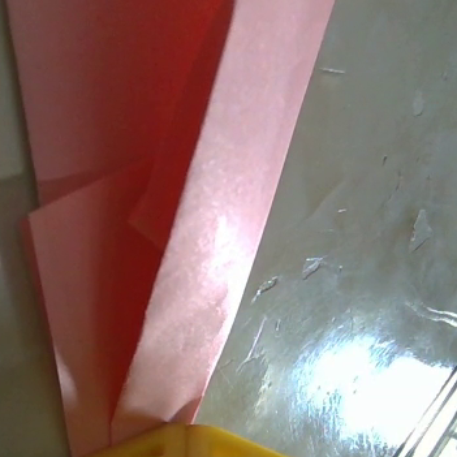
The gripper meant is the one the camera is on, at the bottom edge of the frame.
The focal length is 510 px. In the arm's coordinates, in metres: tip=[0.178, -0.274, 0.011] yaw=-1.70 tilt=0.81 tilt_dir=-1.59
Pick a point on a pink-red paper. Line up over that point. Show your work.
Pink-red paper: pixel (167, 59)
Spot straight below the gripper: (176, 446)
Error right in the image: about -0.007 m
Error up in the image: about 0.067 m
Image right, in the arm's axes = (cos(yaw), sin(yaw)) = (cos(-1.70), sin(-1.70)) = (-0.129, -0.992)
Image up, in the arm's axes = (-sin(yaw), cos(yaw)) = (0.992, -0.129)
Move = error right * image right + error up * image up = -0.007 * (-0.129, -0.992) + 0.067 * (0.992, -0.129) = (0.067, -0.002) m
Goal = tip + move = (0.178, -0.274) + (0.067, -0.002) = (0.245, -0.276) m
Distance to move = sqrt(0.067^2 + (-0.002)^2) = 0.067 m
Lined up before moving (within 0.02 m)? 0.067 >= 0.02, so no
